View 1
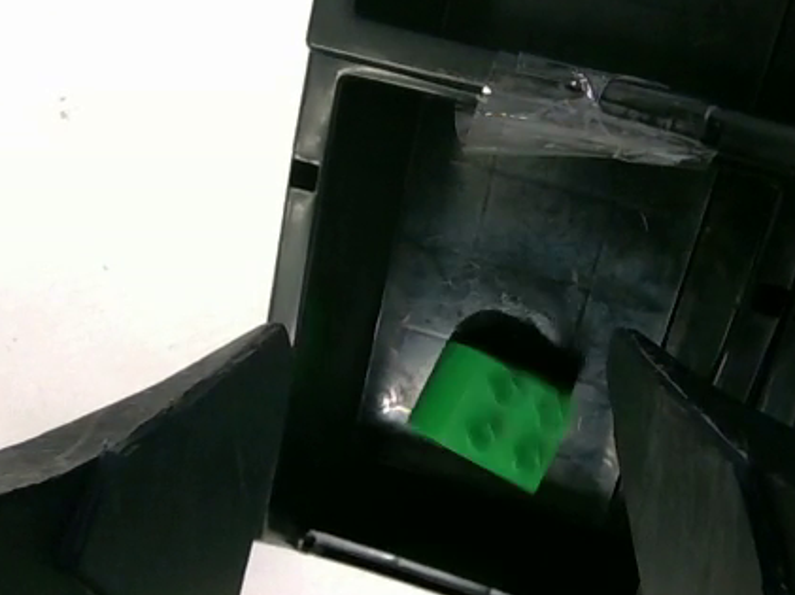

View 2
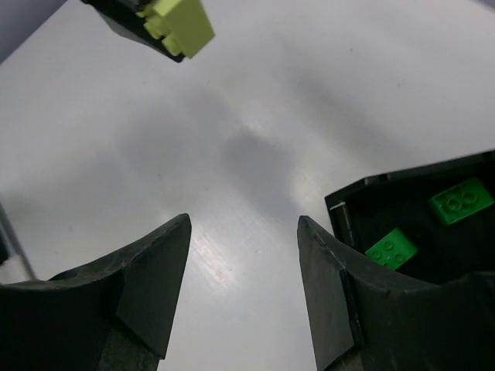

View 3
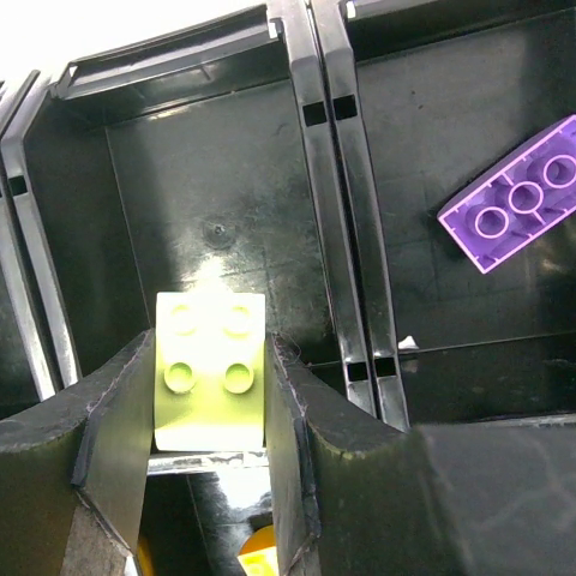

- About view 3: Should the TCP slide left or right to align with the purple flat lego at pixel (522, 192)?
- Right.
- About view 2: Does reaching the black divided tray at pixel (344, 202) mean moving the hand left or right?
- Right.
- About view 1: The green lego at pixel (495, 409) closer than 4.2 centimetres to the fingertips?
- No.
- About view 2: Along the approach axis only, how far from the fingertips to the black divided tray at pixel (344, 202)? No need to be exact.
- 11 centimetres.
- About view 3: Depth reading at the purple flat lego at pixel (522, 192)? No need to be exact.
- 19 centimetres.
